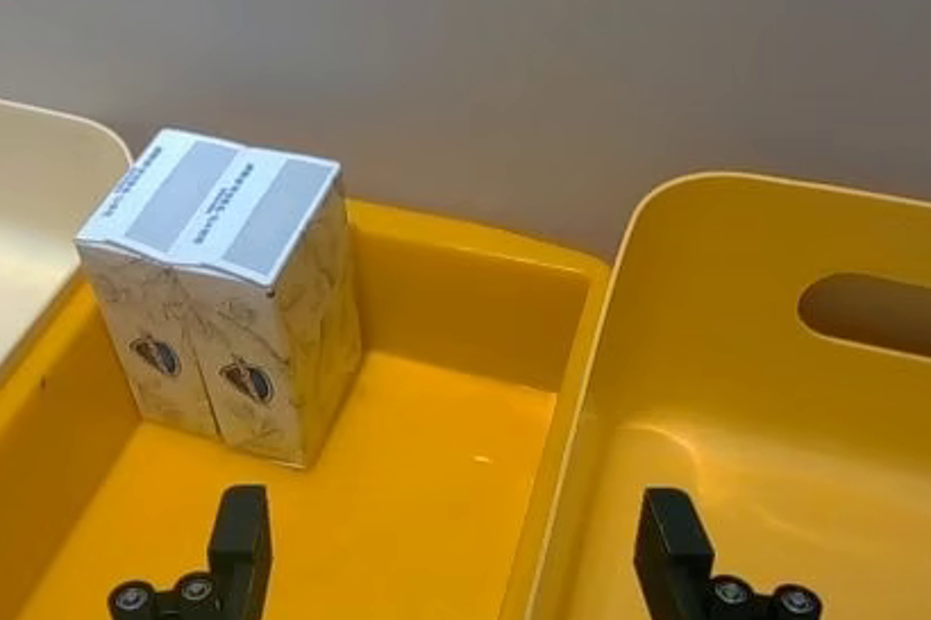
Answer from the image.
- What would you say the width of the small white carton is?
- Approximately 10.1 centimeters.
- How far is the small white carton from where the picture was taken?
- Roughly 27.1 centimeters from the viewpoint.
